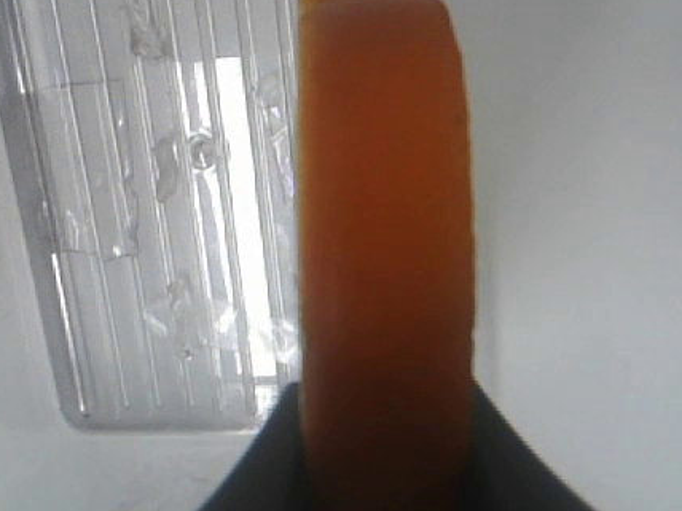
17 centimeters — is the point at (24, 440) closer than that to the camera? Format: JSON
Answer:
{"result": false}
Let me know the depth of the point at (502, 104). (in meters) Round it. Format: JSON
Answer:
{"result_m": 0.22}
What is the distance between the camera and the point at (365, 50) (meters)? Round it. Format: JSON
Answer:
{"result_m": 0.08}
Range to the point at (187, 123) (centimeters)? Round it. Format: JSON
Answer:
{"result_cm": 23}
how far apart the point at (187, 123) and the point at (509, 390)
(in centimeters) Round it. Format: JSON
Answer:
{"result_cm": 13}
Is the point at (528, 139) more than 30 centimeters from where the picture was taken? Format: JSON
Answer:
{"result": false}
